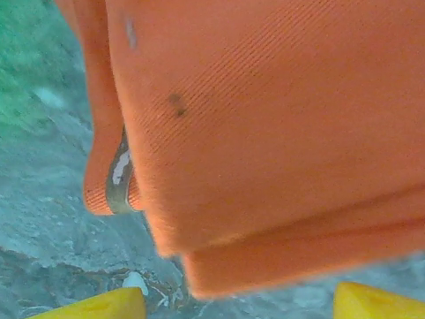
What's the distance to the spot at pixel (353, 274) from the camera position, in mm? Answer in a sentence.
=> The camera sees the spot at pixel (353, 274) at a depth of 235 millimeters.
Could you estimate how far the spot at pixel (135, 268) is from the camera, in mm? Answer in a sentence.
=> In camera coordinates, the spot at pixel (135, 268) has a depth of 269 millimeters.
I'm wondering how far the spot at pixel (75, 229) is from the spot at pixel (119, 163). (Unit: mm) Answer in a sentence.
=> The 3D distance between the spot at pixel (119, 163) and the spot at pixel (75, 229) comes to 176 millimeters.
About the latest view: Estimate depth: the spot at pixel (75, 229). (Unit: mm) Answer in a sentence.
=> The picture puts the spot at pixel (75, 229) at a depth of 286 millimeters.
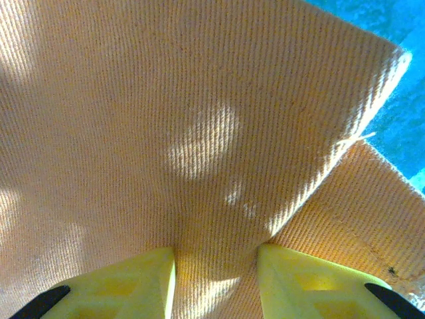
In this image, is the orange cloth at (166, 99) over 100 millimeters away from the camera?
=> No.
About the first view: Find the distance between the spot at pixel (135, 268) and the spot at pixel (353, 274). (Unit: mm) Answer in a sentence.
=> The real-world distance between the spot at pixel (135, 268) and the spot at pixel (353, 274) is approximately 163 millimeters.
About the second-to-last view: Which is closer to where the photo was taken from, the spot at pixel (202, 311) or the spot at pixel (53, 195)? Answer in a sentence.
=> Between the spot at pixel (53, 195) and the spot at pixel (202, 311), the nearer to the camera turns out to be the spot at pixel (202, 311).
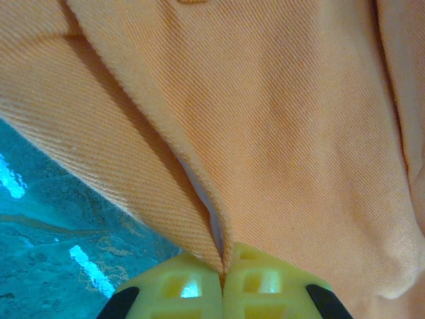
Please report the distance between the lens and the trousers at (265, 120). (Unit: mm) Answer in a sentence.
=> The trousers at (265, 120) have a depth from the camera of 125 millimeters.
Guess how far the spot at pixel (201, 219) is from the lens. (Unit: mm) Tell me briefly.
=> The spot at pixel (201, 219) sits 83 millimeters from the camera.
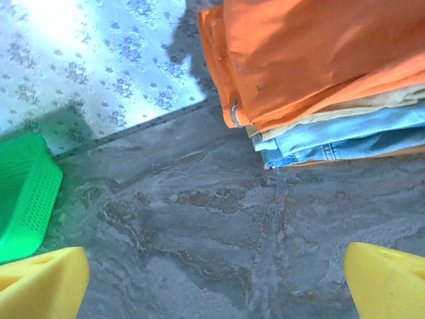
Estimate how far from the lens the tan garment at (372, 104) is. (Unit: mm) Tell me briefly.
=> The depth of the tan garment at (372, 104) is 298 millimeters.
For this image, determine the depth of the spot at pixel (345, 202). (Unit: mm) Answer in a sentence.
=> The z-distance from the camera to the spot at pixel (345, 202) is 357 millimeters.
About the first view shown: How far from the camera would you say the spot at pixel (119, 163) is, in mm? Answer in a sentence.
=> In camera coordinates, the spot at pixel (119, 163) has a depth of 138 millimeters.
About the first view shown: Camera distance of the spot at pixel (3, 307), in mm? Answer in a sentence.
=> The distance from the camera to the spot at pixel (3, 307) is 287 millimeters.
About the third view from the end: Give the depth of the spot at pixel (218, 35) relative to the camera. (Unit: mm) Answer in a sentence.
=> The z-distance from the camera to the spot at pixel (218, 35) is 69 millimeters.
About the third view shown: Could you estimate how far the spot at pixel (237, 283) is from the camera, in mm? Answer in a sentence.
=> The camera is separated from the spot at pixel (237, 283) by 66 millimeters.
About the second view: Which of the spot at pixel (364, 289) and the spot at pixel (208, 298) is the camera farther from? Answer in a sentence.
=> Of the spot at pixel (364, 289) and the spot at pixel (208, 298), the one with the larger depth is the spot at pixel (208, 298).
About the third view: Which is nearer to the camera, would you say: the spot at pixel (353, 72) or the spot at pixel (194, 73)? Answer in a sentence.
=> Looking at the spot at pixel (353, 72) and the spot at pixel (194, 73), what sits nearer the lens is the spot at pixel (194, 73).
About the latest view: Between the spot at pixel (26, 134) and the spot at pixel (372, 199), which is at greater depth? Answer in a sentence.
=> Between the spot at pixel (26, 134) and the spot at pixel (372, 199), the more distant from the lens is the spot at pixel (26, 134).
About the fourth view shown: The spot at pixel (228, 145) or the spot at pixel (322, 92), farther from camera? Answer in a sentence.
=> Of the spot at pixel (228, 145) and the spot at pixel (322, 92), the one sitting further away is the spot at pixel (228, 145).
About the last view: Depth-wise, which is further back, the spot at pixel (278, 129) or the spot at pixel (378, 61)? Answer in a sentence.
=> Comparing the spot at pixel (278, 129) with the spot at pixel (378, 61), the object at greater depth is the spot at pixel (278, 129).
